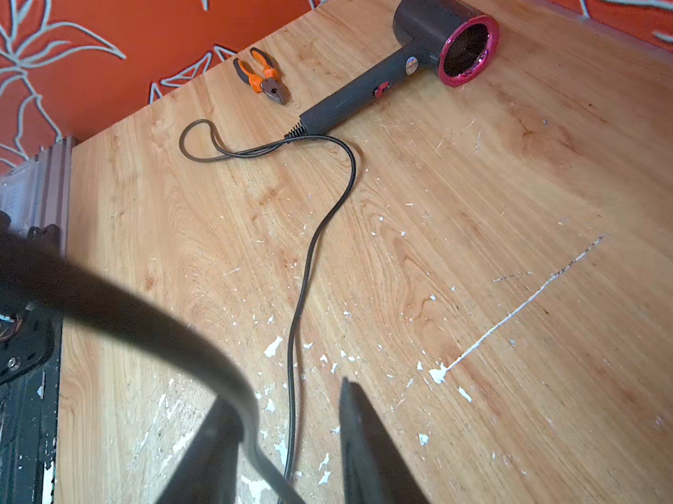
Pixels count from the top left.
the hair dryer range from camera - 379 mm
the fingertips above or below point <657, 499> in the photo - above
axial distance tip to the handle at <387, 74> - 382 mm
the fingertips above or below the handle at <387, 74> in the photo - below
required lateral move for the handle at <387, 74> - right
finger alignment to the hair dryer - 168 mm to the right, 70 mm up
